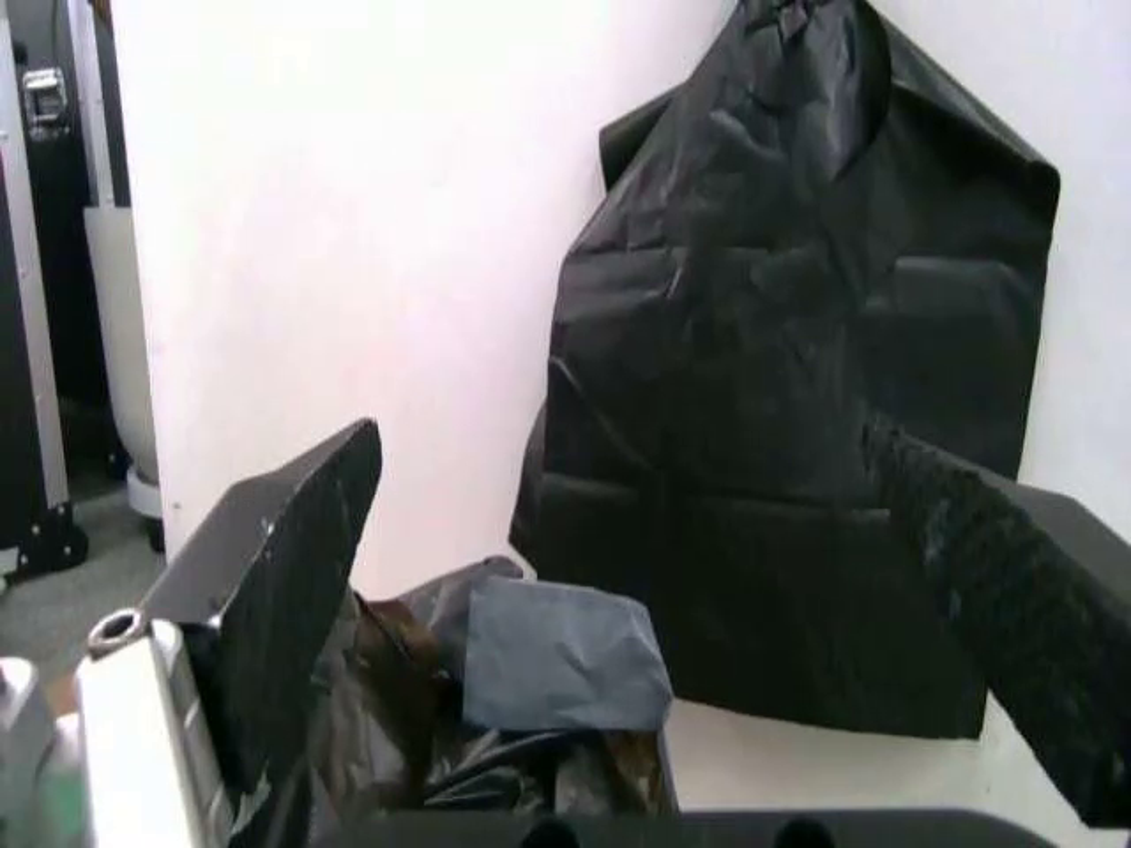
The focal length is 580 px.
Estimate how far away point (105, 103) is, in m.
1.107
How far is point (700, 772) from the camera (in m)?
0.475
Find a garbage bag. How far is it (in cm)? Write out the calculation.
Position in the image: (815, 251)
Endpoints: (554, 320), (1030, 391)
Size in pixels = √((1030 - 554)² + (391 - 320)²) = 481 px
Physical size ≈ 29.5 cm
Distance = focal length × physical size / size in pixels = 580 × 29.5 / 481 = 35.6 cm
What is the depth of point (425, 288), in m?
0.512
